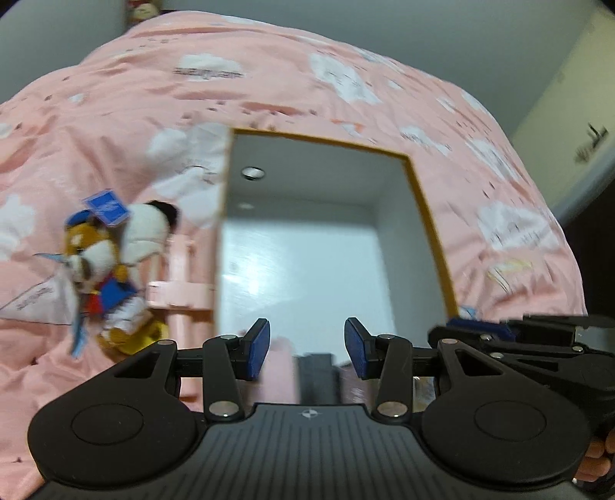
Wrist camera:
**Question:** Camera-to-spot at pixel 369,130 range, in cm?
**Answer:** Around 53.7 centimetres

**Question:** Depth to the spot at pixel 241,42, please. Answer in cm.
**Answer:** Around 56.9 centimetres

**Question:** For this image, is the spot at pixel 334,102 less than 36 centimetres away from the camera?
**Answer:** No

